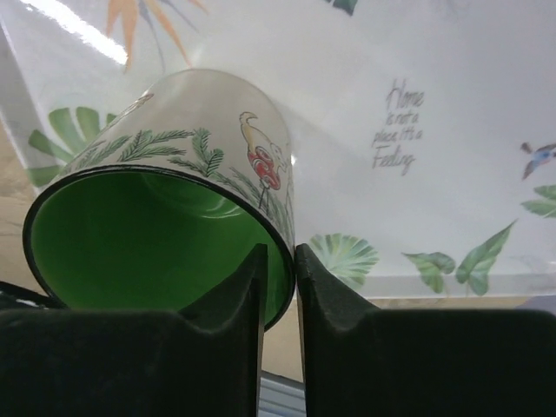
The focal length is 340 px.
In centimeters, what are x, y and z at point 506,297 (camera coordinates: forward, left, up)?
(32.9, -21.7, -8.2)

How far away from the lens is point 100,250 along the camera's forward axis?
15.6 centimetres

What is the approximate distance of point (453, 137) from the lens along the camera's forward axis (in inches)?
8.63

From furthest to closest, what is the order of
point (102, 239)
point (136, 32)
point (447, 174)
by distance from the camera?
point (447, 174) → point (136, 32) → point (102, 239)

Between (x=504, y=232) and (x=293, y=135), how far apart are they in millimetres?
192

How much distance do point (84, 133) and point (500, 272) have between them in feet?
1.143

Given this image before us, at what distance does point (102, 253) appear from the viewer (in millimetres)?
156

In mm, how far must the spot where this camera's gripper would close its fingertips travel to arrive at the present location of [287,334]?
235

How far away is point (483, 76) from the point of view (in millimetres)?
196

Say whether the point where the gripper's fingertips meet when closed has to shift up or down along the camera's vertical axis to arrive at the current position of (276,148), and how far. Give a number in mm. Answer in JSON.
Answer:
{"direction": "up", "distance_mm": 48}

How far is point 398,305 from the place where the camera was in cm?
33.6

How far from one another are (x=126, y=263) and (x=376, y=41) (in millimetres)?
174

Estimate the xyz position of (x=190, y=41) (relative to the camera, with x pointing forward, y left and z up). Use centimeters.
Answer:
(18.2, 5.0, 9.2)

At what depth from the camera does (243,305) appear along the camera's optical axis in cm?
8.2

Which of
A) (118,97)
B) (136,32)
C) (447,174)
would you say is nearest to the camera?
(136,32)

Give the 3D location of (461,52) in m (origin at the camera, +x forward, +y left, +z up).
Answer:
(0.188, -0.099, 0.089)

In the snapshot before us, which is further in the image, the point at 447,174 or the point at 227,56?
the point at 447,174

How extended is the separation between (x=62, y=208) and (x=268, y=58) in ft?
0.418

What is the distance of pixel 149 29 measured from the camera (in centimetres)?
17.8

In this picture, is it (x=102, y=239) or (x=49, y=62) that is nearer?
(x=102, y=239)

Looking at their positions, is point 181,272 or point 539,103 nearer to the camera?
point 181,272

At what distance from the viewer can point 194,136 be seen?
0.126 meters

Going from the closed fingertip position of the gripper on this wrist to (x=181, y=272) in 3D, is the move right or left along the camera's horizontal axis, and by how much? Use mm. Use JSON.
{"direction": "left", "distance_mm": 54}

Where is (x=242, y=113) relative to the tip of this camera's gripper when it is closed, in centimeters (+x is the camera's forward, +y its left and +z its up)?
(1.0, 1.8, 6.3)

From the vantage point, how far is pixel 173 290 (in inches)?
6.77

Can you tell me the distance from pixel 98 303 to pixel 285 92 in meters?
0.146

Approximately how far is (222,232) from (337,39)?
0.416ft
